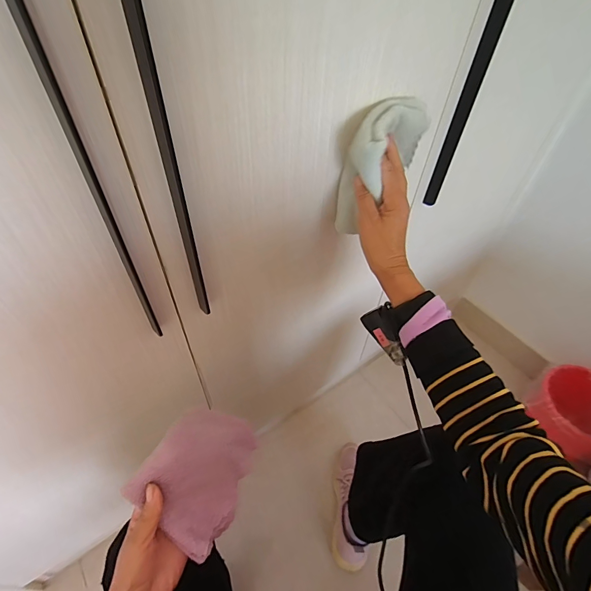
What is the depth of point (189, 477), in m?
0.39
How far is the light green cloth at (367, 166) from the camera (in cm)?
44.3
